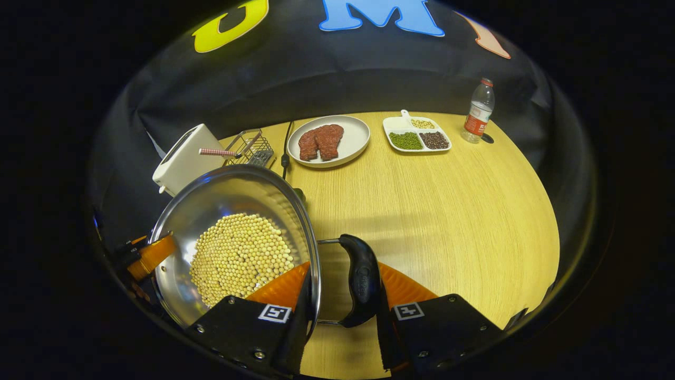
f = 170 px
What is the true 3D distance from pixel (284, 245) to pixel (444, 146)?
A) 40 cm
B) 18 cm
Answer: A
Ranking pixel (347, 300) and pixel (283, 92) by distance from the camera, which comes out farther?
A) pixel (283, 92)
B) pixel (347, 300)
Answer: A
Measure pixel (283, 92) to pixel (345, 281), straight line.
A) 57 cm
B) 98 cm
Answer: A
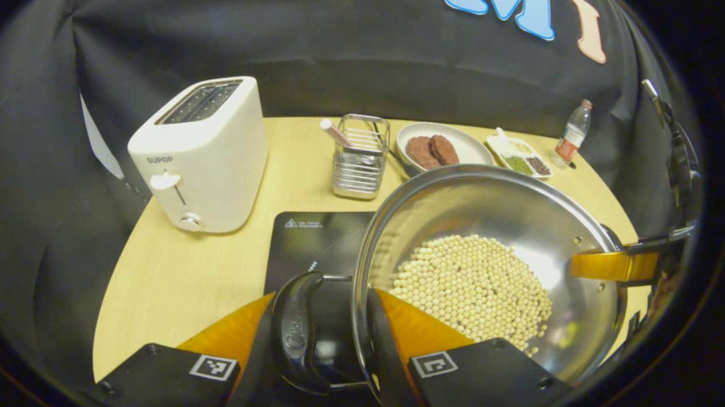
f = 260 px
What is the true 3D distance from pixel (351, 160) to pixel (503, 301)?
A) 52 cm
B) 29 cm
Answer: B
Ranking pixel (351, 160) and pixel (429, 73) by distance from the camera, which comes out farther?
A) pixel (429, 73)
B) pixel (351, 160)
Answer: A
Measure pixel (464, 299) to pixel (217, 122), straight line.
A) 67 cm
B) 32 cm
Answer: B
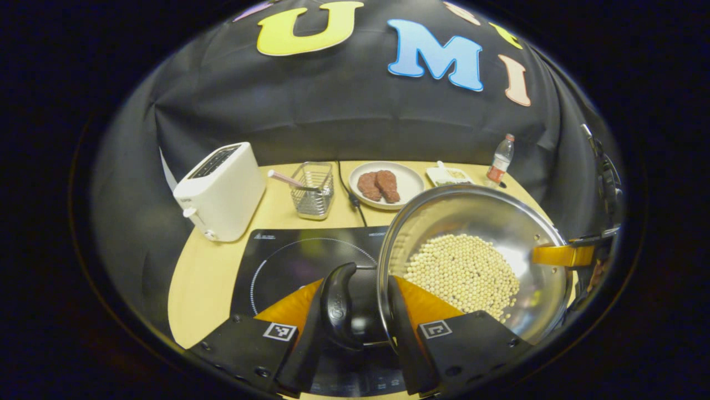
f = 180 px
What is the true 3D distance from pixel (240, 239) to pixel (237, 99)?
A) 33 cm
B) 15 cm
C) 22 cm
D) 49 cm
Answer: D
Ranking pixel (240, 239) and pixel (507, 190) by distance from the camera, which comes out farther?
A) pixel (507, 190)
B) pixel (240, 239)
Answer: A
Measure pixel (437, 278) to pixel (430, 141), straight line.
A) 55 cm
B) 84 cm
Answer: A
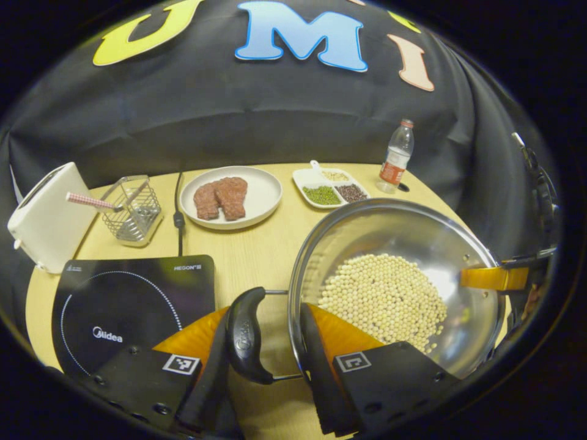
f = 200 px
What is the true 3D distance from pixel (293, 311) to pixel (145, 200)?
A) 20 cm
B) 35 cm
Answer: B
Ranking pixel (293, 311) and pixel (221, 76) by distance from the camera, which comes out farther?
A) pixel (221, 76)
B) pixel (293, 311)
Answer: A
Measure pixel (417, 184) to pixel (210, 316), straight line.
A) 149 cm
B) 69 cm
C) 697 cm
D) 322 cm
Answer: B
